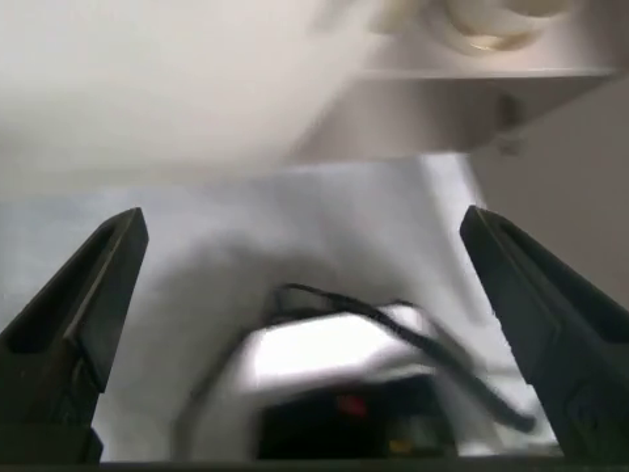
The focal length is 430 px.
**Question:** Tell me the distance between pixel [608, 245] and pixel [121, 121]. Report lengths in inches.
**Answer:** 25.1 inches

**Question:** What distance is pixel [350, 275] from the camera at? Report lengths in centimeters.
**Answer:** 83.2 centimeters

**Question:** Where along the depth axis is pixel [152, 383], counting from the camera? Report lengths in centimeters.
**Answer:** 70.8 centimeters

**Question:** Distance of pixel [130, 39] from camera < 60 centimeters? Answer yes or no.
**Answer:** yes

